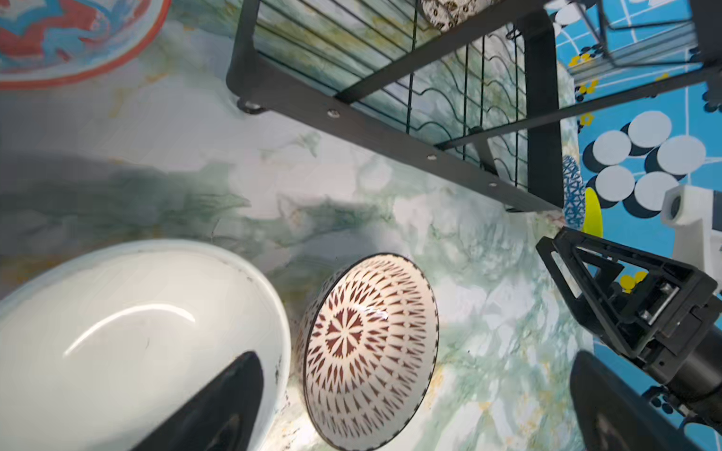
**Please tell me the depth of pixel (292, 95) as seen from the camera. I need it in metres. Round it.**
0.19 m

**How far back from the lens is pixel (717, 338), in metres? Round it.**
0.19 m

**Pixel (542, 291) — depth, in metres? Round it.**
0.51 m

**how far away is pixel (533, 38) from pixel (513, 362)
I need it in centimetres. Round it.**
47 cm

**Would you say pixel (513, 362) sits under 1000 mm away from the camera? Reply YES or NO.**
YES

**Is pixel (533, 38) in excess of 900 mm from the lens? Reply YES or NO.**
NO

